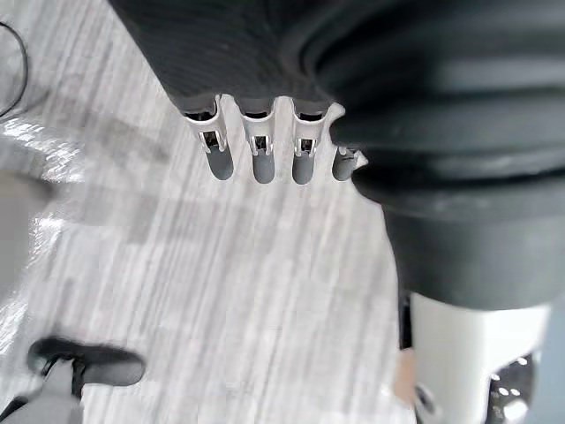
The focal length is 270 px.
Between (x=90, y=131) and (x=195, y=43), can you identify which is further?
(x=90, y=131)

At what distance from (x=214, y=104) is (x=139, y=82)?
479 mm

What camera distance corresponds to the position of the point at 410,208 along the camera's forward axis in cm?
5.1

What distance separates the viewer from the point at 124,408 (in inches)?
19.76

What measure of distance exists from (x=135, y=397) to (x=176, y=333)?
0.134 metres

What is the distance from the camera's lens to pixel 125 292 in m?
0.490

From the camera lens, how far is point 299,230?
0.654m

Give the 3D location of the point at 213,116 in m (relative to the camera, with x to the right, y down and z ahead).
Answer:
(-0.036, -0.049, 0.125)

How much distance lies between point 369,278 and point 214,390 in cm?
48.4

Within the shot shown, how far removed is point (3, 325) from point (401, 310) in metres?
0.612

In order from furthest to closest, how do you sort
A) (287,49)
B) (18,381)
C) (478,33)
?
(18,381) → (287,49) → (478,33)

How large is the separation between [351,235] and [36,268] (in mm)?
657

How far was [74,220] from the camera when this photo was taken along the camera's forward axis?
44.7 centimetres

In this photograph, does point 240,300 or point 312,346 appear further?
point 312,346

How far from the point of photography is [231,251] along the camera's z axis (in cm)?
57.7

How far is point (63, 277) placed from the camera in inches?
17.59

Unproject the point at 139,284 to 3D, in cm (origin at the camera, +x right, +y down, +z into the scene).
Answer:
(-28.3, 12.0, 49.9)

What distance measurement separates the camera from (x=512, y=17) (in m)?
0.036

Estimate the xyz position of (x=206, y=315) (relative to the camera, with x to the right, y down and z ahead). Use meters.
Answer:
(-0.176, 0.199, 0.559)

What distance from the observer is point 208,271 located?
55.6 centimetres

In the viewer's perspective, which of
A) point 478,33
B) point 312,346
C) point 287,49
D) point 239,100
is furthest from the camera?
point 312,346

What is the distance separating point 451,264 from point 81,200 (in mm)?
555
